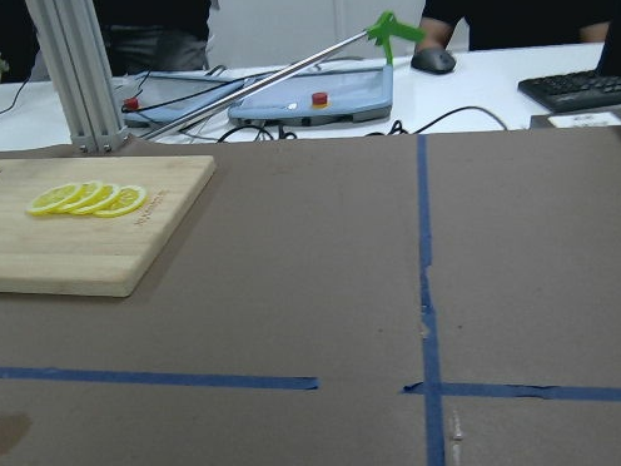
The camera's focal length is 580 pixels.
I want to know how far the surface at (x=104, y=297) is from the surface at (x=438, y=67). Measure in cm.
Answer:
92.5 cm
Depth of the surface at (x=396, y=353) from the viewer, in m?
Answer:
0.391 m
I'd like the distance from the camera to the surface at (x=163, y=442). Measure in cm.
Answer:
34.4 cm
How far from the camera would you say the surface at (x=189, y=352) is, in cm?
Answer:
40.9 cm
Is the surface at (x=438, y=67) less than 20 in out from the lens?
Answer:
no
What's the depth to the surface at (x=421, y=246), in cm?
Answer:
49.7 cm
